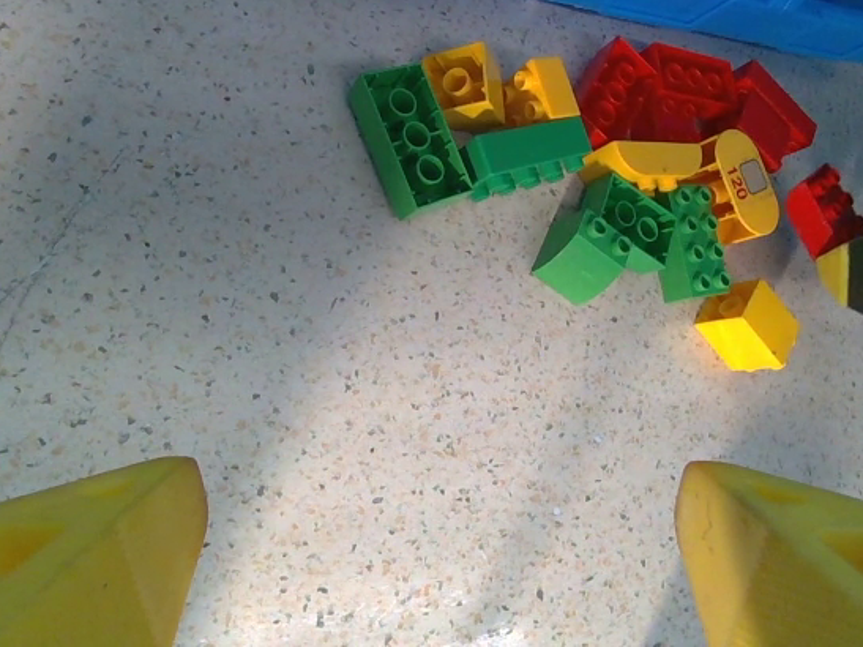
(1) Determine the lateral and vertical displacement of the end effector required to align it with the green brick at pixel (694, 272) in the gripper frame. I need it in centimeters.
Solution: 13.8 cm to the right, 8.0 cm down.
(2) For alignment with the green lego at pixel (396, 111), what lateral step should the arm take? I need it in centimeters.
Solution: 2.0 cm to the left.
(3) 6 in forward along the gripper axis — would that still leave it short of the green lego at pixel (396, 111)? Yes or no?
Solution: Yes.
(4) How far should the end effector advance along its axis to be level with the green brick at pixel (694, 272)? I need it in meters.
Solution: 0.229 m.
